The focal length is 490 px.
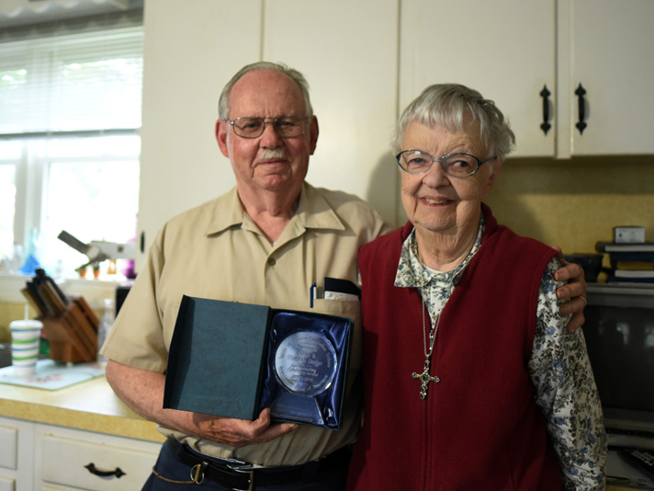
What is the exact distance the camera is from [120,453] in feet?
4.85

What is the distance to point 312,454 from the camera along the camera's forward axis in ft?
3.57

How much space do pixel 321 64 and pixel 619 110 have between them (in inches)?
37.3

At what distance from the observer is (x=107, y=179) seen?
2529mm

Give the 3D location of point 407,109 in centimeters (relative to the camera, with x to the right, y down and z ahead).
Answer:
(17, -28, 101)

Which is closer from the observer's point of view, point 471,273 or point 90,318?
point 471,273

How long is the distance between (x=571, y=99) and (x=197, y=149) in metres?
1.28

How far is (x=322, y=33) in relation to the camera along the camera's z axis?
1687 mm

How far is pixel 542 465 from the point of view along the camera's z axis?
0.98 metres

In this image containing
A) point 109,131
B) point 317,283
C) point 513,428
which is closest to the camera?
point 513,428

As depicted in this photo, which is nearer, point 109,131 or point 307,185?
point 307,185

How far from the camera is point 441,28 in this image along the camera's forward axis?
159 centimetres

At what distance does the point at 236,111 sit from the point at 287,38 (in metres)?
0.68

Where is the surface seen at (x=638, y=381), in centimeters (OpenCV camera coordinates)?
(87, 38, 139)

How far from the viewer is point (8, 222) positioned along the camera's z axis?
8.76ft

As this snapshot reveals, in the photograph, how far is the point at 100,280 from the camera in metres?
2.37

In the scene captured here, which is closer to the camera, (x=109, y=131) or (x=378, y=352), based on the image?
(x=378, y=352)

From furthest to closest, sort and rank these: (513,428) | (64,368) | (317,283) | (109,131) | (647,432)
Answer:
(109,131) → (64,368) → (647,432) → (317,283) → (513,428)

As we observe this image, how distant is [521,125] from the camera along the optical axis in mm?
1544

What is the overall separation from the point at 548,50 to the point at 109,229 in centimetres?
215

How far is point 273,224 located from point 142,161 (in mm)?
912

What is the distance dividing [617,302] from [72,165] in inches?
100

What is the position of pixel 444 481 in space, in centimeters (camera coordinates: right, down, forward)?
(22, 44, 93)
